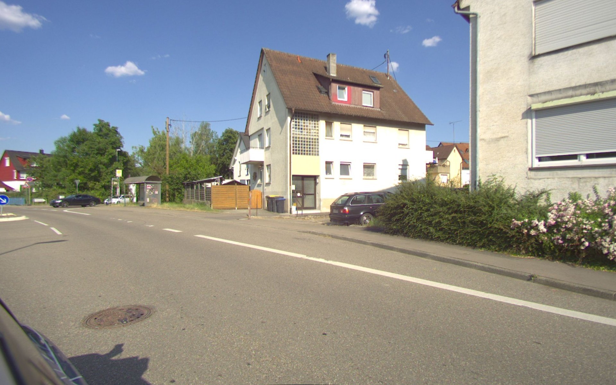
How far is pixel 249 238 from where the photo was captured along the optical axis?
965cm

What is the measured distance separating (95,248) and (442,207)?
913 centimetres

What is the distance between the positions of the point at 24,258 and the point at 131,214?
1402cm

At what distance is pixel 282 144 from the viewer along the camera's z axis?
70.8ft

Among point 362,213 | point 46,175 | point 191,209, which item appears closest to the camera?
point 362,213

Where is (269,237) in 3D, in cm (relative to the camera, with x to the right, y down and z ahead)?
(-101, 135, 970)

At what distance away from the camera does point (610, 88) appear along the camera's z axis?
273 inches

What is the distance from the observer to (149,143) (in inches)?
2834

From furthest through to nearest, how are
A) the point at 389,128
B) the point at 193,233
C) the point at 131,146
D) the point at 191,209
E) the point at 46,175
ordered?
1. the point at 131,146
2. the point at 46,175
3. the point at 389,128
4. the point at 191,209
5. the point at 193,233

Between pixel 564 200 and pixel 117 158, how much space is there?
182 ft

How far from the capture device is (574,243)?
5945 mm

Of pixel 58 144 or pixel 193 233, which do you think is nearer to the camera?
pixel 193 233

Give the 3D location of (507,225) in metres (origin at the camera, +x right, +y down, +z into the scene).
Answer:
(4.54, 0.73, 7.13)

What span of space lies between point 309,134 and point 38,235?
49.7 feet

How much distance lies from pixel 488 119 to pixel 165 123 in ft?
109

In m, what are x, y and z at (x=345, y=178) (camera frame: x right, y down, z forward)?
(2.98, -0.89, 22.61)

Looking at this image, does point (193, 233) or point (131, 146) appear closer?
point (193, 233)

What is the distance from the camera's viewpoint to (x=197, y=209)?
22.5m

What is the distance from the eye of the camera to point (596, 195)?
654 cm

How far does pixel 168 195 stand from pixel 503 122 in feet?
109

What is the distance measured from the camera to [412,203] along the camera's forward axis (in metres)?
9.06

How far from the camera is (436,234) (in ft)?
28.3

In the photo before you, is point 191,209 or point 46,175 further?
point 46,175
